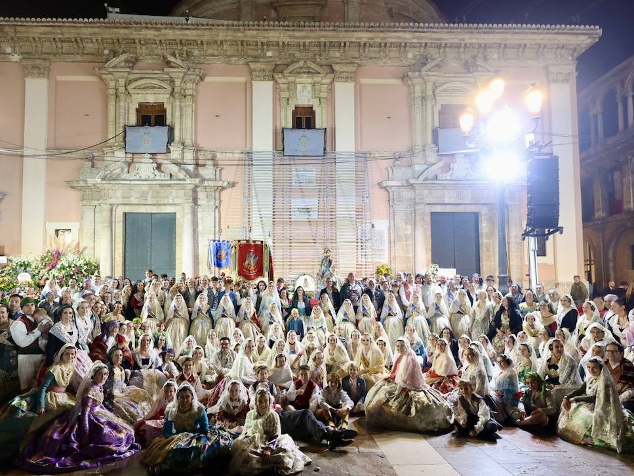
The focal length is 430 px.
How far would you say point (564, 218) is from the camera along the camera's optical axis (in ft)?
49.4

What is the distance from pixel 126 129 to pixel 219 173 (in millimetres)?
3361

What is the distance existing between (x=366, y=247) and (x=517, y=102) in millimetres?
7350

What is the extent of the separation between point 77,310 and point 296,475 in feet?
13.3

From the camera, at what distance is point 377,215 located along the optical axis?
14793mm

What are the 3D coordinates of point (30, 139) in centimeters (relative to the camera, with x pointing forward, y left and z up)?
(1392, 953, 325)

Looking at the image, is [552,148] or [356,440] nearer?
[356,440]

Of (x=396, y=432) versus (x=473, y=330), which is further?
(x=473, y=330)

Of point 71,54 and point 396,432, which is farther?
point 71,54

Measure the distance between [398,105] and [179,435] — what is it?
538 inches

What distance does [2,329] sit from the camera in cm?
512

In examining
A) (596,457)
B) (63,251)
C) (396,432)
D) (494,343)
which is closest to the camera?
(596,457)

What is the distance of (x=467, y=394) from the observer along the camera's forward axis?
5.54m

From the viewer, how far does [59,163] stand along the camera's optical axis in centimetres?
1404

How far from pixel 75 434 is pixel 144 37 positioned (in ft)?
44.7

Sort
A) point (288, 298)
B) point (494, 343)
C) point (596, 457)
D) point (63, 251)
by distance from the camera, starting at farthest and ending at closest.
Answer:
point (63, 251) → point (288, 298) → point (494, 343) → point (596, 457)

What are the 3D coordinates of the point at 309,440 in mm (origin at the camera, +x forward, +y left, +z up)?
(5034, 99, -2444)

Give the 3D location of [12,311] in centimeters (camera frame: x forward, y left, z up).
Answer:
(638, 476, -115)

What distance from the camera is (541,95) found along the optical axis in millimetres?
8758

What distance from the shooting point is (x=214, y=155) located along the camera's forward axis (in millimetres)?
14586

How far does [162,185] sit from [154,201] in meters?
0.60

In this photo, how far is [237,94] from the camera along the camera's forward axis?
49.1 feet

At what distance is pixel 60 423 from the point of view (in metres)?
4.38
